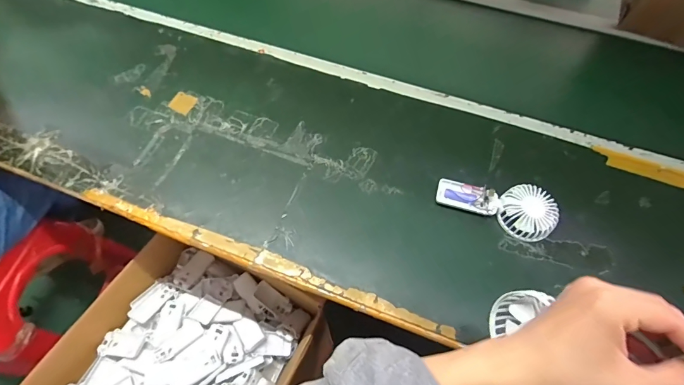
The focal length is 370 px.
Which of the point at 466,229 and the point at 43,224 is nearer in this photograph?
the point at 466,229

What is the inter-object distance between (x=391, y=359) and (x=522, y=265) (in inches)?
12.97

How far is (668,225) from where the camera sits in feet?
1.87

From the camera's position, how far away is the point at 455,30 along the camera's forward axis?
3.593ft

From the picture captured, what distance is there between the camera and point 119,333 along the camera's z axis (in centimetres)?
79.3

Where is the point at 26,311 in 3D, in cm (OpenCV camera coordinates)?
(-97.3, 36.8, 120.3)

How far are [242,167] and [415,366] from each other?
451 millimetres

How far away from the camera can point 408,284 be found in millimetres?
560

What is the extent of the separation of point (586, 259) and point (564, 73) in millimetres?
845

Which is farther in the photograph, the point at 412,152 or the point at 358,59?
the point at 358,59

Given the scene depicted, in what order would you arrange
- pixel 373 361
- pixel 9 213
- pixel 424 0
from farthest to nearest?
pixel 424 0 → pixel 9 213 → pixel 373 361

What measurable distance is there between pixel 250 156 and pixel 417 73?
80.2 cm

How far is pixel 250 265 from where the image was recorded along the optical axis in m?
0.56

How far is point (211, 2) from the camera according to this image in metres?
1.22

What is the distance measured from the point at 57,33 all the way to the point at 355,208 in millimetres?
741

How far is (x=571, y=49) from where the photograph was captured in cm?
103.6

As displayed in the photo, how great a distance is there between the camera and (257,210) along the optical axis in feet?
1.99

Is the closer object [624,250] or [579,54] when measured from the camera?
[624,250]

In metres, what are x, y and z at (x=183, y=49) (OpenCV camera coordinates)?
(-0.328, -0.297, 0.774)

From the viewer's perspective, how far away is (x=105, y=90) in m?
0.73

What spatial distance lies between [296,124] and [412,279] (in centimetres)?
34.1

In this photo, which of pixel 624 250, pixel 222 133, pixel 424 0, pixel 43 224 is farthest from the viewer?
pixel 424 0

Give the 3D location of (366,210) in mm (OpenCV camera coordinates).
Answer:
(41, 29, 597)
